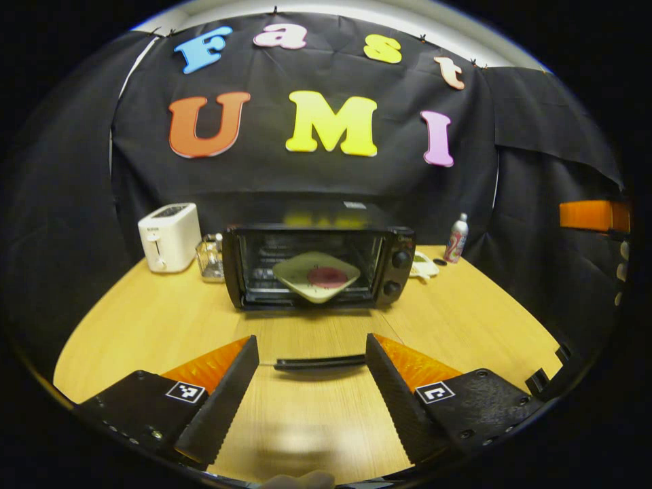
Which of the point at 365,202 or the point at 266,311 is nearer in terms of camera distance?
the point at 266,311

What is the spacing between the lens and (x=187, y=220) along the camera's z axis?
1.602ft

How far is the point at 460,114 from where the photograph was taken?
640mm

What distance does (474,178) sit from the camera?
783mm

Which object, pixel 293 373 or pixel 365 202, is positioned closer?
pixel 293 373

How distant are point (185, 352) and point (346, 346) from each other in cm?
26.5

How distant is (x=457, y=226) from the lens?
58.9cm

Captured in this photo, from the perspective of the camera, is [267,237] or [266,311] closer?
[267,237]

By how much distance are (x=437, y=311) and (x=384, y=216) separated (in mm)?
256

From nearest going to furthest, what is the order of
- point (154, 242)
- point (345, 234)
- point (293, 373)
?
1. point (293, 373)
2. point (345, 234)
3. point (154, 242)

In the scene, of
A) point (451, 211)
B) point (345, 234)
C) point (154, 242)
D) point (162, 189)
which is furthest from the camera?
point (451, 211)

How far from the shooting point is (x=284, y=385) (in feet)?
0.762

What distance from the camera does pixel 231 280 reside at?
0.334m

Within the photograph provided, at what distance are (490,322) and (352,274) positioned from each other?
1.160 feet

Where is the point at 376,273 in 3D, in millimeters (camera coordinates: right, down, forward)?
(90, 58, 374)

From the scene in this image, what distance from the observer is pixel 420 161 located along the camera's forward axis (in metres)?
0.738

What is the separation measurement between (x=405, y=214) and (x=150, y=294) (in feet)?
2.882

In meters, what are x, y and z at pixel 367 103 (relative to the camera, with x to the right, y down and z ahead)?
(0.155, -0.584, 0.625)

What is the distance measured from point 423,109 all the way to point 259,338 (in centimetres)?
100.3

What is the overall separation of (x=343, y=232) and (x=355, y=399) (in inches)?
10.92

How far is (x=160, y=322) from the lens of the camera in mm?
292

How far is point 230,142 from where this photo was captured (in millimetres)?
593

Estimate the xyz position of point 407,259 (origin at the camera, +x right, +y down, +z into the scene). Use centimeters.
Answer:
(13.6, 2.7, 34.5)
